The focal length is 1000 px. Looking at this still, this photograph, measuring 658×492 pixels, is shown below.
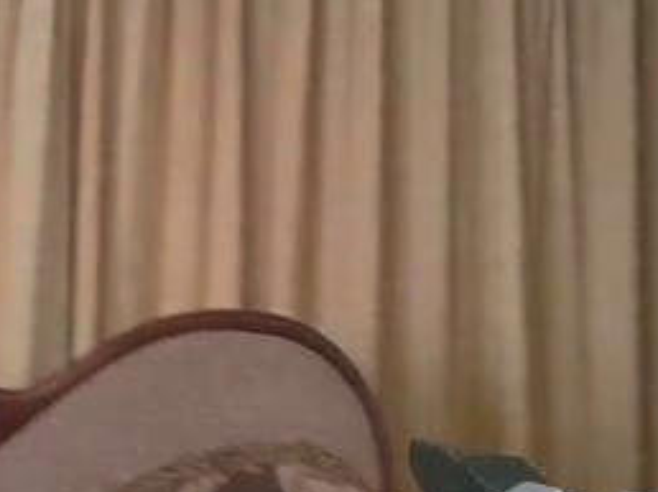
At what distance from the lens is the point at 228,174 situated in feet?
7.993

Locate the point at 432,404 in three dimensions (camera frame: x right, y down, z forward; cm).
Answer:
(24.1, 38.5, 254.3)

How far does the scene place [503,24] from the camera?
271.0 centimetres

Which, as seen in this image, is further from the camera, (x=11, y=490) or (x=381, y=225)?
(x=381, y=225)

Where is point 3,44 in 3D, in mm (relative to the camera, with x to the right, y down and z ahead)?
(-759, -477, 2249)

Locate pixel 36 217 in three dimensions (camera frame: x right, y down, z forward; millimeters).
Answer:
(-664, -65, 2210)

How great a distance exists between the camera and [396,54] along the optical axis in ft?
8.591

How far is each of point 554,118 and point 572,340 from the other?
578mm

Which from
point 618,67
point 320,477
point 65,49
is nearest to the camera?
point 320,477

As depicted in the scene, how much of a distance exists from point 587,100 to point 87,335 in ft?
4.791

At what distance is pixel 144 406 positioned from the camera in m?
1.732

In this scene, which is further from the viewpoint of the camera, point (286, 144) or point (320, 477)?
point (286, 144)

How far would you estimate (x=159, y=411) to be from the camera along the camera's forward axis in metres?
1.729

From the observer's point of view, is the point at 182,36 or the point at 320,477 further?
the point at 182,36

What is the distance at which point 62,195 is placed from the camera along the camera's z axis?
2.275 metres

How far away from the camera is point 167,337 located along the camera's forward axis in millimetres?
1800

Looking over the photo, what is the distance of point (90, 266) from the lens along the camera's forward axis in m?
2.297

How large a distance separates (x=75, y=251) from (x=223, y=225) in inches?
14.38

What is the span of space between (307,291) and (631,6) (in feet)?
3.903

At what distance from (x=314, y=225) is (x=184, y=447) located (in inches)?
36.55

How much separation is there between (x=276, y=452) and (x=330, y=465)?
0.291 feet

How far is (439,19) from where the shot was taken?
2.674 meters

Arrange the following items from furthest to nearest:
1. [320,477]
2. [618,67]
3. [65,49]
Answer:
[618,67] > [65,49] > [320,477]
